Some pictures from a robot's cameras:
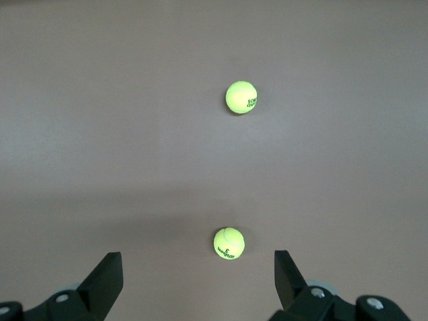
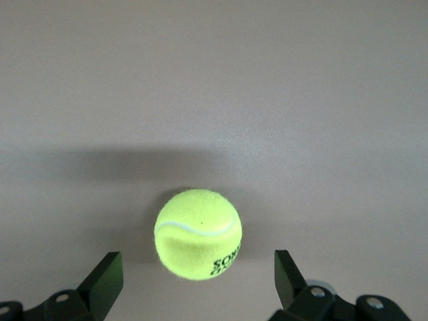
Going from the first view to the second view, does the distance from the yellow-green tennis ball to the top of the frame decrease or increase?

Increase.

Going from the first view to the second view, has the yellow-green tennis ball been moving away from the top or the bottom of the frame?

The top.

